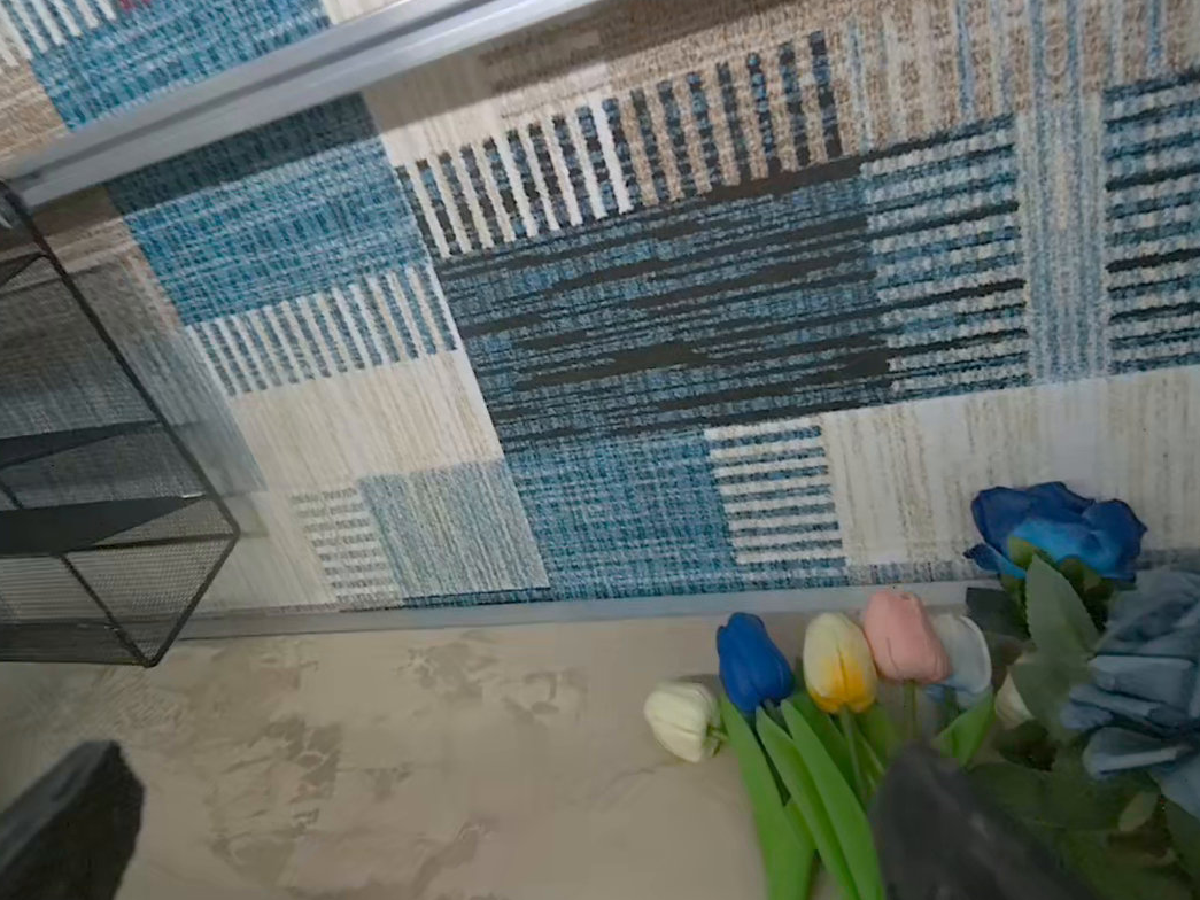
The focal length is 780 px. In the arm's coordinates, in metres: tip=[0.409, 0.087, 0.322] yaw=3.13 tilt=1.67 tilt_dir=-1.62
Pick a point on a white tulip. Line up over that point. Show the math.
White tulip: at (682, 704)
Where the gripper would land: below the picture
Gap right in the picture: about 0.019 m
Gap up in the picture: about 0.258 m
Picture right, in the arm's axes = (cos(yaw), sin(yaw)) = (cos(3.13), sin(3.13)) = (-1.000, 0.012)
Picture up, in the arm's axes = (-sin(yaw), cos(yaw)) = (-0.012, -1.000)
Move = gap right * picture right + gap up * picture up = 0.019 * (-1.000, 0.012) + 0.258 * (-0.012, -1.000) = (-0.022, -0.258) m
New position = tip + move = (0.409, 0.087) + (-0.022, -0.258) = (0.387, -0.171) m
Length of the move = sqrt((-0.022)^2 + (-0.258)^2) = 0.259 m
Lined up before moving (within 0.02 m)? 0.259 >= 0.02, so no
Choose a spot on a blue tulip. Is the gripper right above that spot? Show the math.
Blue tulip: at (751, 666)
Where the gripper would land: below the picture
Gap right in the picture: about 0.058 m
Gap up in the picture: about 0.244 m
Picture right, in the arm's axes = (cos(yaw), sin(yaw)) = (cos(3.13), sin(3.13)) = (-1.000, 0.012)
Picture up, in the arm's axes = (-sin(yaw), cos(yaw)) = (-0.012, -1.000)
Move = gap right * picture right + gap up * picture up = 0.058 * (-1.000, 0.012) + 0.244 * (-0.012, -1.000) = (-0.061, -0.243) m
New position = tip + move = (0.409, 0.087) + (-0.061, -0.243) = (0.348, -0.156) m
Length of the move = sqrt((-0.061)^2 + (-0.243)^2) = 0.251 m
Lined up (within 0.02 m)? 0.251 >= 0.02, so no
